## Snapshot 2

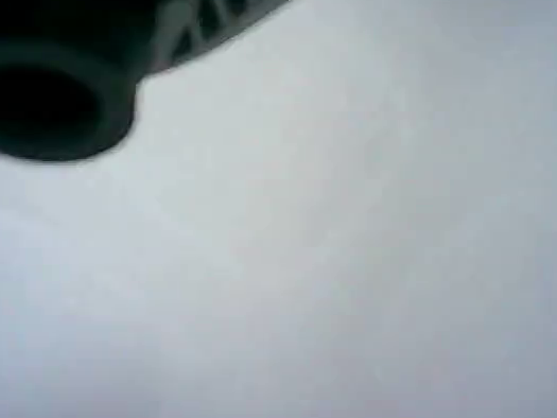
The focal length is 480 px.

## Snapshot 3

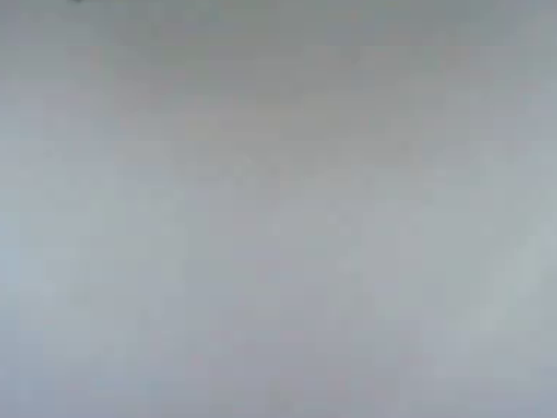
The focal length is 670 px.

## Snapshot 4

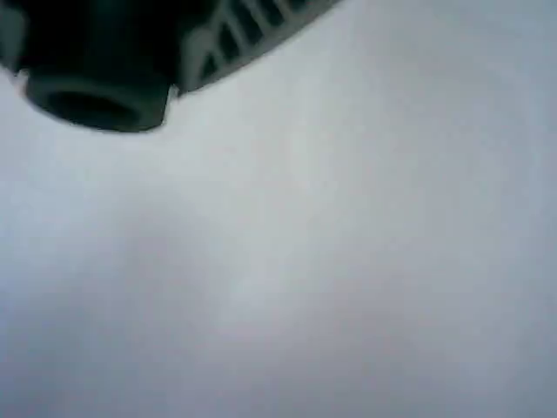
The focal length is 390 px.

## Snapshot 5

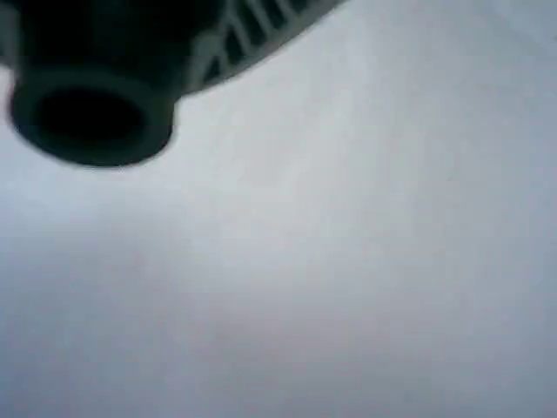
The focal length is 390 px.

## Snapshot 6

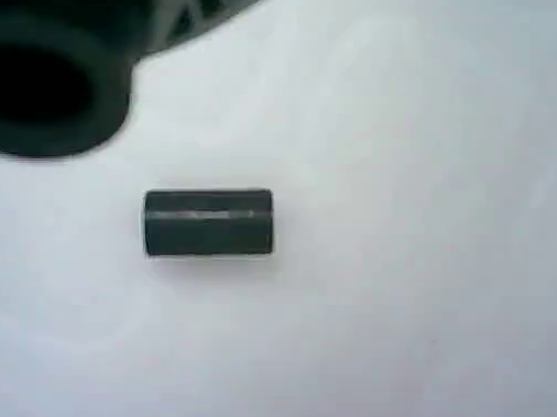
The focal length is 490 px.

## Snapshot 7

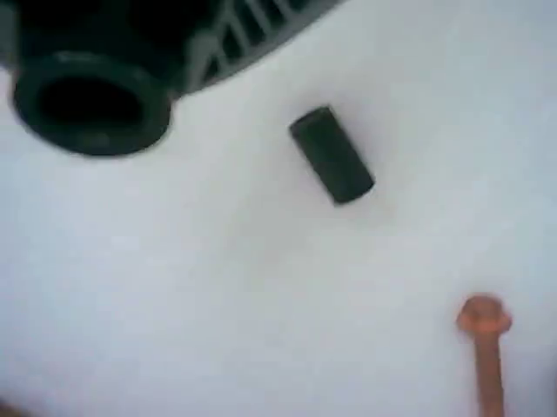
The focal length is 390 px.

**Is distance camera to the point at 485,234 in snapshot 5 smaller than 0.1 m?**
nope

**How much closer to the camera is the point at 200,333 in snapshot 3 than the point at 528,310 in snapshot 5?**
0.028 m

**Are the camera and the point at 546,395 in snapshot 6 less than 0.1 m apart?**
nope

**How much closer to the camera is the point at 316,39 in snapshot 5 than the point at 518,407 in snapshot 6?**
0.170 m

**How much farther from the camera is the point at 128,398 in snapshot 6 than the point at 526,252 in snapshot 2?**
0.076 m

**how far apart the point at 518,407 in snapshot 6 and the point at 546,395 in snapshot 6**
about 0.020 m

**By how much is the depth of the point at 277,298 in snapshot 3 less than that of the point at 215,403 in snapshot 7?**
0.100 m

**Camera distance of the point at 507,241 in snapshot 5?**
about 0.174 m

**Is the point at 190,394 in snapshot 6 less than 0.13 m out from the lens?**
nope

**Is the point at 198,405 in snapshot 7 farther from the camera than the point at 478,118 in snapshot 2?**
yep

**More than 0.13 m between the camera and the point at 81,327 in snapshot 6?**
yep

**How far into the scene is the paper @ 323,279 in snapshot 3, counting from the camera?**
about 0.160 m

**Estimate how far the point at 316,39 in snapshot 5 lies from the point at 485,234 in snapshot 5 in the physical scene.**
about 0.110 m

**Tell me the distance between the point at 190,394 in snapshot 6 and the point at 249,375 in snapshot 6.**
about 0.036 m

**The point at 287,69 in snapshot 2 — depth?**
about 0.199 m

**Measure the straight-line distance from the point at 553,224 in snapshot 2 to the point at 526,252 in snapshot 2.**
about 0.017 m

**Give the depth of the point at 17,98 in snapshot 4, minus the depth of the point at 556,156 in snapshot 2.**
-0.038 m

